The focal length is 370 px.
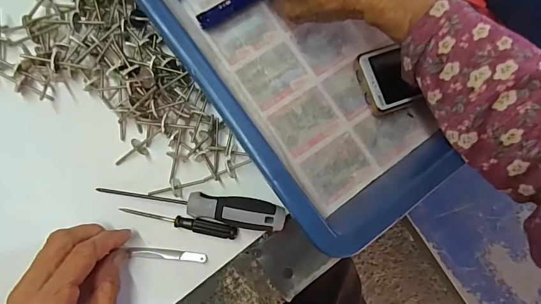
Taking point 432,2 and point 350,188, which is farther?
point 350,188

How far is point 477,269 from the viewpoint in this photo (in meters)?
0.89

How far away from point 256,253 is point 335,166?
3.86 inches

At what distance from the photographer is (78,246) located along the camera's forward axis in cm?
24.7

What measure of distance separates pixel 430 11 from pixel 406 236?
899mm

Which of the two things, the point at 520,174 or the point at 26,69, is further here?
the point at 26,69

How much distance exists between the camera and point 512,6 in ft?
1.09

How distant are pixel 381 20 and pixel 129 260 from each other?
25.5 centimetres

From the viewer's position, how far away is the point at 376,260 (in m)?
1.01

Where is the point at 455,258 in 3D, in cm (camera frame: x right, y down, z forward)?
(45.4, 26.3, 91.2)

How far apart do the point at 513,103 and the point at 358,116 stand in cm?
12.2

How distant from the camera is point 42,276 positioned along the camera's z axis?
0.770 feet

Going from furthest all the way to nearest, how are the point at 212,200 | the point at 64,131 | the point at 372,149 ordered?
the point at 64,131, the point at 372,149, the point at 212,200

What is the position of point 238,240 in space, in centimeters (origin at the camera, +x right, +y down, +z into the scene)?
(-2.6, 7.2, 30.4)

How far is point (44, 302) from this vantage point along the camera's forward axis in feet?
0.71

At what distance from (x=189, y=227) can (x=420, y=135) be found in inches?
8.31

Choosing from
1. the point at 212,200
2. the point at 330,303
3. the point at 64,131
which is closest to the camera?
the point at 212,200

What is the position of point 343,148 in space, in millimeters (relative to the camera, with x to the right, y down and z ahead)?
(63, -3, 318)

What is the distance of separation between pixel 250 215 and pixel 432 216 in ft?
2.53

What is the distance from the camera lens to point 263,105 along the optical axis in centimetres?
31.6

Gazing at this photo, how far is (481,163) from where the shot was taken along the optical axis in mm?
247

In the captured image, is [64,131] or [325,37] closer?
[325,37]

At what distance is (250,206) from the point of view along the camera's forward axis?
288 millimetres
